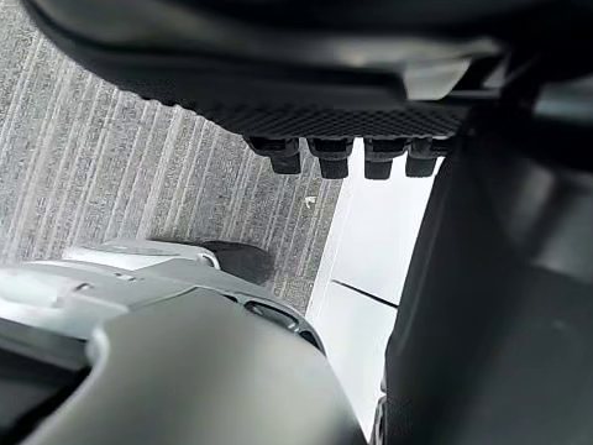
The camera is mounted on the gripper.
viewer distance to pixel (113, 158)	600 mm
pixel (163, 182) distance from viewpoint	608 mm
pixel (19, 359) camera distance	89 mm
depth reading for pixel (45, 229)	588 mm
pixel (79, 310) camera range	136 mm
